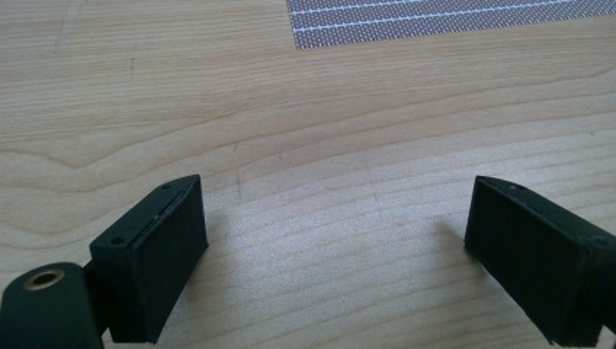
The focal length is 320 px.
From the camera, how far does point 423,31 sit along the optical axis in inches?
5.83

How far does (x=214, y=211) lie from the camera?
0.107m

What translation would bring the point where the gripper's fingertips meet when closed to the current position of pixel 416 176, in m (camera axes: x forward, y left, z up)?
(0.001, -0.029, 0.006)

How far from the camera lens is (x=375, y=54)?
0.141 m

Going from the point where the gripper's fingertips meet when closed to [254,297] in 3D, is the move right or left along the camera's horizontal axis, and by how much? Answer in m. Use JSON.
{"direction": "left", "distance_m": 0.026}

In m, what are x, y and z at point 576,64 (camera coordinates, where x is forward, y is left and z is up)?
(0.138, -0.119, 0.048)

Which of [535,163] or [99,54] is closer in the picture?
[535,163]

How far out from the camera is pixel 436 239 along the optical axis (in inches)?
4.04

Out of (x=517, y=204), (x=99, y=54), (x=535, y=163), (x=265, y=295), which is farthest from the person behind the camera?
(x=99, y=54)

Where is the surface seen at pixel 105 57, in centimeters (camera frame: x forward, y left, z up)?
(14.1, 9.1, 5.3)

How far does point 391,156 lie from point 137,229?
0.283ft

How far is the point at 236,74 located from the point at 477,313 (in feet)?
0.409

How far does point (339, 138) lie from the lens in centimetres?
12.1

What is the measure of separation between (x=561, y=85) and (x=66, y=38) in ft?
0.734

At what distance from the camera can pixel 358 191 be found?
0.111m

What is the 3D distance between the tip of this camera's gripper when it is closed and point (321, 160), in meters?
0.013

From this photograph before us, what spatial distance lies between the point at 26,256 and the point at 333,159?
10.6cm

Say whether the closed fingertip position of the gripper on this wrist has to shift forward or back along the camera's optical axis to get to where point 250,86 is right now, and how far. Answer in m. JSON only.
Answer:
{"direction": "forward", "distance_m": 0.020}

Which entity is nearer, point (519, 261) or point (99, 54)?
point (519, 261)

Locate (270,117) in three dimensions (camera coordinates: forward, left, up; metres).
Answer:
(0.125, 0.014, 0.023)

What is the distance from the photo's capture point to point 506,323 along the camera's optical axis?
0.091 meters

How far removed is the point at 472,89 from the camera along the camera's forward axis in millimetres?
132

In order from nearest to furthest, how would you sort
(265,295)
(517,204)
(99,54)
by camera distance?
(517,204), (265,295), (99,54)

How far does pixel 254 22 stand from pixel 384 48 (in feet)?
0.206

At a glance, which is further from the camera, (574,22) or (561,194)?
(574,22)

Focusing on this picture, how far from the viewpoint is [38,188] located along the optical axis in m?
0.111

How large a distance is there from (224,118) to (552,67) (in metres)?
0.144
